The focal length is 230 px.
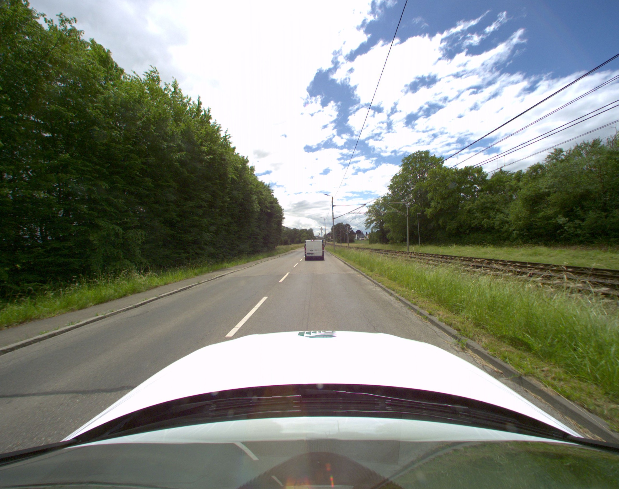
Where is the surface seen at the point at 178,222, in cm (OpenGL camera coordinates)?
(-978, 146, -1667)

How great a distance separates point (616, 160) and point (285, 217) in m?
47.8

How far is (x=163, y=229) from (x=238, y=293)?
11.0 meters

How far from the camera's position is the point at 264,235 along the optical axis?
3968 centimetres

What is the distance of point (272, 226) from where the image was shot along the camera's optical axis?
42611 mm

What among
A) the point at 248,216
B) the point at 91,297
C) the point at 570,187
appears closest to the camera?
the point at 91,297

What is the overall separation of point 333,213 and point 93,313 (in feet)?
104

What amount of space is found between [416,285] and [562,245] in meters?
23.8

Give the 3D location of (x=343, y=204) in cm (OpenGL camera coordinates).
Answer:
(456, 576, -3537)

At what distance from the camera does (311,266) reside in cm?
1569

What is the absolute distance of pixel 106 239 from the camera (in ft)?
36.0

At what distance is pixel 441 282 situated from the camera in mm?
5474

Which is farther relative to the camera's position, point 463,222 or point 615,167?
point 463,222

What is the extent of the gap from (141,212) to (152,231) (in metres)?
1.53

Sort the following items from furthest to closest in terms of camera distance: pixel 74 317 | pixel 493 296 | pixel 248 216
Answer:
pixel 248 216, pixel 74 317, pixel 493 296

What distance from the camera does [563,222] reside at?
1895 centimetres

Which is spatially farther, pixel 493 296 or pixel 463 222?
pixel 463 222

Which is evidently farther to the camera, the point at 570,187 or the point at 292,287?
the point at 570,187

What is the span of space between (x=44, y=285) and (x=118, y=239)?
3925mm

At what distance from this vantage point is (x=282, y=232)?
5498cm

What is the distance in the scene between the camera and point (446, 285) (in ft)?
17.5

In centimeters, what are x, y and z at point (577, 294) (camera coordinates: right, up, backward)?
(390, -74, -343)

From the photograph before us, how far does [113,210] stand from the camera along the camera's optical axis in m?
12.5
